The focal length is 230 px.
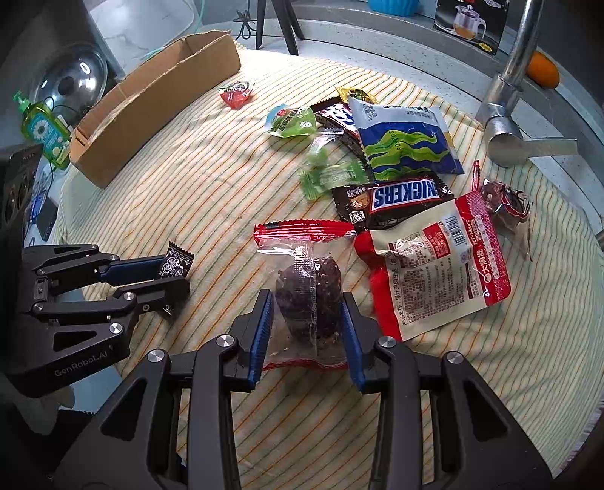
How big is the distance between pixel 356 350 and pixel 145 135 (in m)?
0.307

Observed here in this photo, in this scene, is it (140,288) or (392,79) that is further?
(392,79)

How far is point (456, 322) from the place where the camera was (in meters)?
0.120

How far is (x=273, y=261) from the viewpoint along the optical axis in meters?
0.114

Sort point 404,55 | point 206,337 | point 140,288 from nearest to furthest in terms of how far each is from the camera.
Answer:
1. point 140,288
2. point 206,337
3. point 404,55

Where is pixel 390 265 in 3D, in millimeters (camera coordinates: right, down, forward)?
(53, 16, 134)

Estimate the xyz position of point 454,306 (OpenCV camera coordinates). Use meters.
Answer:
(0.099, 0.045, 0.124)

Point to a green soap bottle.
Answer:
(42, 128)

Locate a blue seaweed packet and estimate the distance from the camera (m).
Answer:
(404,140), 0.135 m

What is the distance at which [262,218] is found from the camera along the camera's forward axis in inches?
6.48

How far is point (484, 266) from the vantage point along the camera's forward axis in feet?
0.392

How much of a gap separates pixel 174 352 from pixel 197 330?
0.098 feet

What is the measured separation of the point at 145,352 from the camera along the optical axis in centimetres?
13.8

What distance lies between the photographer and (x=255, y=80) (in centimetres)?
24.2

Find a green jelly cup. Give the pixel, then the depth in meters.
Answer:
(293, 121), 0.174 meters

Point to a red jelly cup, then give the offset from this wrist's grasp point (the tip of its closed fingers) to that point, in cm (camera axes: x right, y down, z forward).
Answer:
[236,94], offset (-7.4, -19.4, 8.3)

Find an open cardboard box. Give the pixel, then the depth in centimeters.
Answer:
(151,102), 19.2 centimeters

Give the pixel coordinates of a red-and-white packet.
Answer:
(438, 271)

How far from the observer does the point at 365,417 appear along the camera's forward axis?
108 millimetres

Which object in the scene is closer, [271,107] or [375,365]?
[375,365]

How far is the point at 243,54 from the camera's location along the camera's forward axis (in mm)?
297

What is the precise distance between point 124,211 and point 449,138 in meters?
0.322

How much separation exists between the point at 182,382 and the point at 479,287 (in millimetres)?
171
